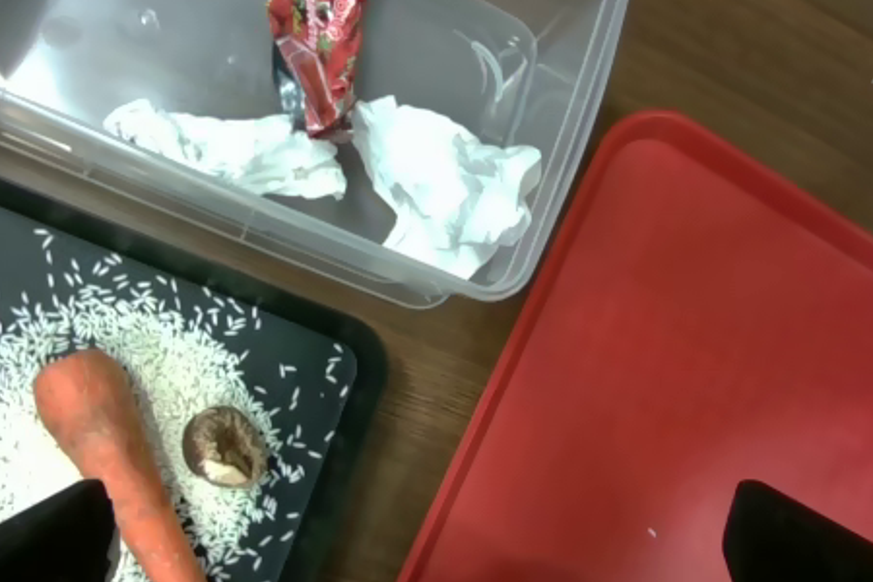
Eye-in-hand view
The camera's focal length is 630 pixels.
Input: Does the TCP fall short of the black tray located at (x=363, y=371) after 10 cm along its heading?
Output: yes
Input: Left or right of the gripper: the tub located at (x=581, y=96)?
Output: Confirmed: right.
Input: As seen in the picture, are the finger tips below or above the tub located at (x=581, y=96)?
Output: The finger tips appear below the tub located at (x=581, y=96) in the picture.
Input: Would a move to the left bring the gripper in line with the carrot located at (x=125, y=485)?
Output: yes
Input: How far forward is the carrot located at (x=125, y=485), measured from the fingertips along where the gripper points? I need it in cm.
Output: 14.4 cm along the approach axis.
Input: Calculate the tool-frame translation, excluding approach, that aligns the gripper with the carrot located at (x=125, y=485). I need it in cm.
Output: To line the gripper up with the carrot located at (x=125, y=485) in its own frame, it should move 13.5 cm to the left and 13.1 cm down.
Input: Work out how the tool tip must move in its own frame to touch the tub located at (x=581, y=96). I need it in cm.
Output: The hand-frame displacement from the fingertips to the tub located at (x=581, y=96) is 7.0 cm to the right, 2.6 cm up and 22.3 cm forward.
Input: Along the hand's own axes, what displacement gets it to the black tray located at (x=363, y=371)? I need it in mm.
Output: You'd move 33 mm to the left, 116 mm down and 214 mm forward.
